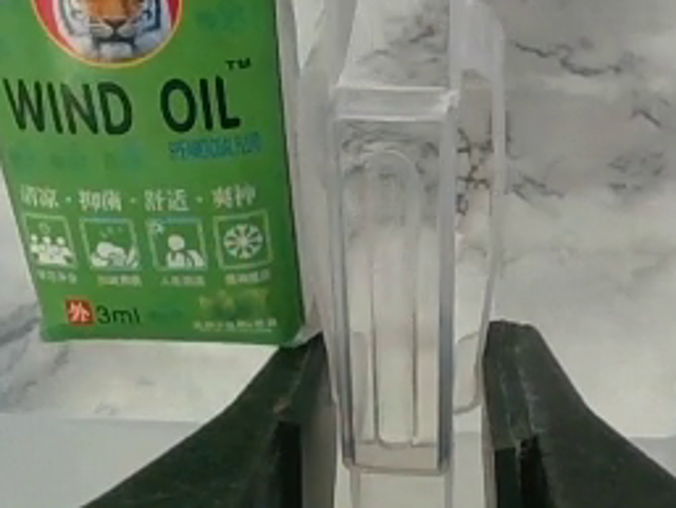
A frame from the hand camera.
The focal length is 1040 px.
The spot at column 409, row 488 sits 0.138 m from the camera.
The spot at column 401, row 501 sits 0.139 m from the camera.
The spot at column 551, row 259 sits 0.287 m from the camera.
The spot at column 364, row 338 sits 0.131 m from the camera.
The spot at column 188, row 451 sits 0.099 m from the camera.
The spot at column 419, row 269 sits 0.127 m from the camera.
